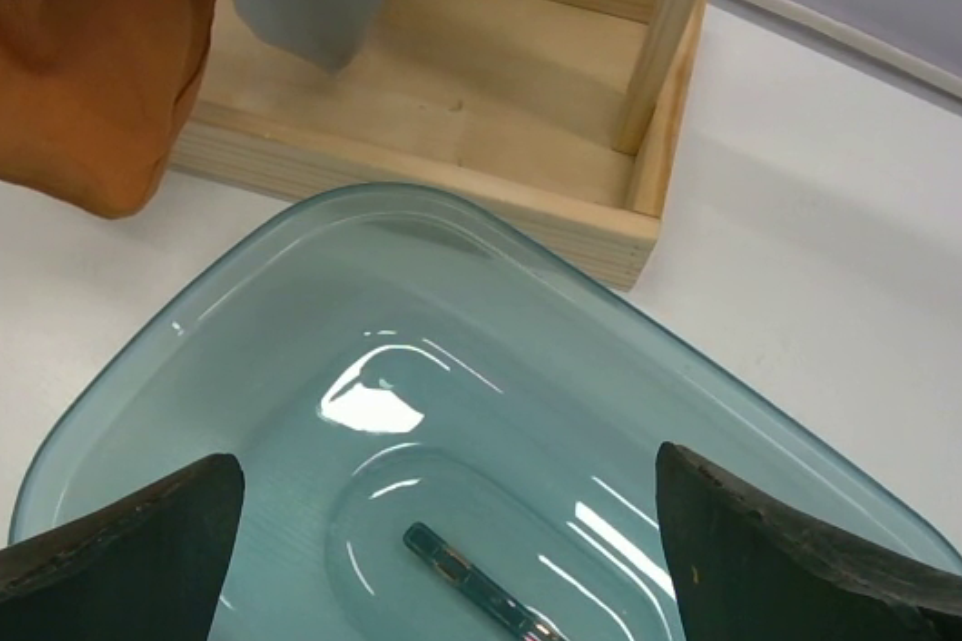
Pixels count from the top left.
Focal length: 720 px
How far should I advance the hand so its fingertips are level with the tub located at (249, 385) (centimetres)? 14.0 cm
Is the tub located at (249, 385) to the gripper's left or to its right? left
